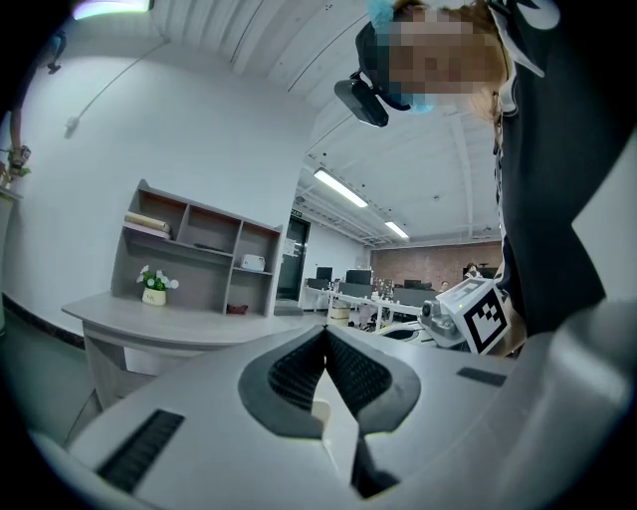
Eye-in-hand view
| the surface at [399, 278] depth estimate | 497 centimeters |
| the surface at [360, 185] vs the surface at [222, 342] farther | the surface at [360, 185] |
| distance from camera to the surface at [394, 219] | 394 centimeters |
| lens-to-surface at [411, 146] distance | 171 centimeters |
